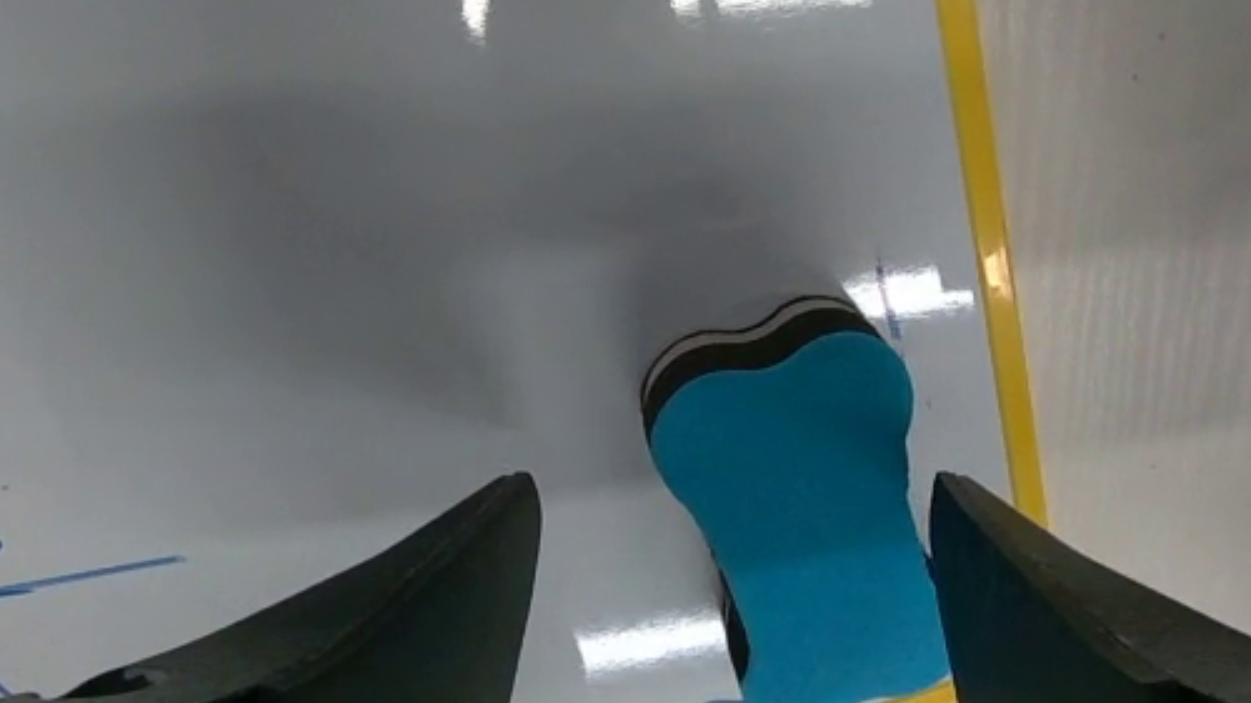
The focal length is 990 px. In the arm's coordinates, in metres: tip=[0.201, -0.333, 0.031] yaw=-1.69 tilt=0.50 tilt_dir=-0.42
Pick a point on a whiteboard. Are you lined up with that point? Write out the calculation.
Whiteboard: pixel (436, 68)
Going straight down, the gripper lands at: (728, 489)
Error right in the picture ≈ -0.039 m
Error up in the picture ≈ 0.061 m
Picture right, in the arm's axes = (cos(yaw), sin(yaw)) = (cos(-1.69), sin(-1.69)) = (-0.119, -0.993)
Picture up, in the arm's axes = (-sin(yaw), cos(yaw)) = (0.993, -0.119)
Move = error right × picture right + error up × picture up = -0.039 × (-0.119, -0.993) + 0.061 × (0.993, -0.119) = (0.065, 0.031) m
New position = tip + move = (0.201, -0.333) + (0.065, 0.031) = (0.266, -0.302) m
Distance to move = √(0.065² + 0.031²) = 0.072 m
Lined up (within 0.02 m)? 0.072 ≥ 0.02, so no
